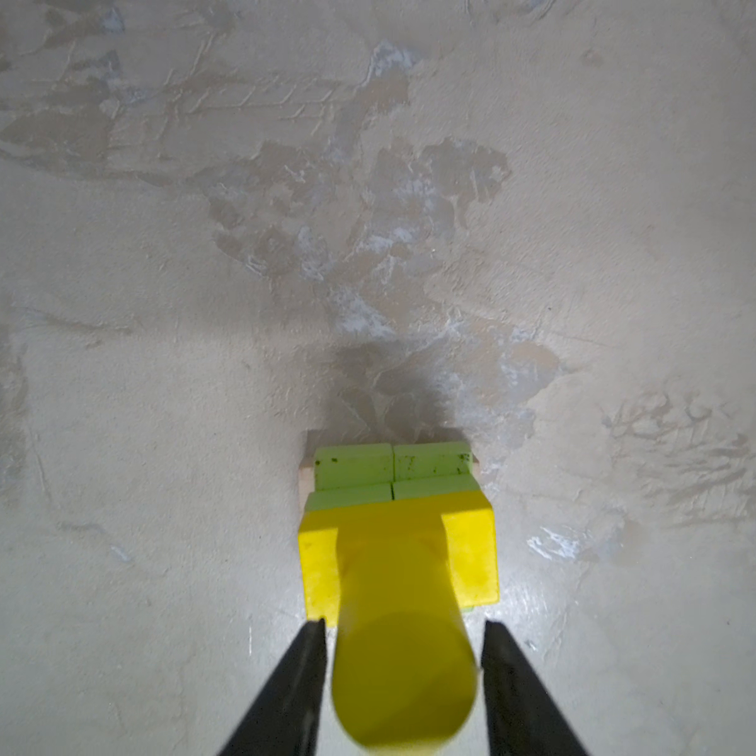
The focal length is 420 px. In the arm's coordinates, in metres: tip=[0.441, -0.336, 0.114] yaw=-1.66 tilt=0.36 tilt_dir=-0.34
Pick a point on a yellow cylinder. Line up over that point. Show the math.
Yellow cylinder: pixel (404, 681)
Going straight down, the gripper lands at: (401, 610)
Offset right in the image ~ -0.001 m
Offset up in the image ~ -0.002 m
Image right, in the arm's axes = (cos(yaw), sin(yaw)) = (cos(-1.66), sin(-1.66)) = (-0.089, -0.996)
Image up, in the arm's axes = (-sin(yaw), cos(yaw)) = (0.996, -0.089)
Move = offset right * image right + offset up * image up = -0.001 * (-0.089, -0.996) + (-0.002) * (0.996, -0.089) = (-0.002, 0.001) m
Target = tip + move = (0.441, -0.336) + (-0.002, 0.001) = (0.439, -0.335) m
Distance to move = sqrt((-0.002)**2 + 0.001**2) = 0.002 m
Already lined up (within 0.02 m)? 0.002 < 0.02, so yes
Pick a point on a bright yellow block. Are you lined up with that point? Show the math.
Bright yellow block: pixel (468, 550)
Going straight down, the gripper lands at: (401, 610)
Offset right in the image ~ 0.024 m
Offset up in the image ~ -0.006 m (as if seen from straight overhead; perspective puts the point's pixel above the landing spot)
Image right, in the arm's axes = (cos(yaw), sin(yaw)) = (cos(-1.66), sin(-1.66)) = (-0.089, -0.996)
Image up, in the arm's axes = (-sin(yaw), cos(yaw)) = (0.996, -0.089)
Move = offset right * image right + offset up * image up = 0.024 * (-0.089, -0.996) + (-0.006) * (0.996, -0.089) = (-0.008, -0.023) m
Target = tip + move = (0.441, -0.336) + (-0.008, -0.023) = (0.433, -0.359) m
Distance to move = sqrt((-0.008)**2 + (-0.023)**2) = 0.024 m
Lined up (within 0.02 m)? 0.024 >= 0.02, so no
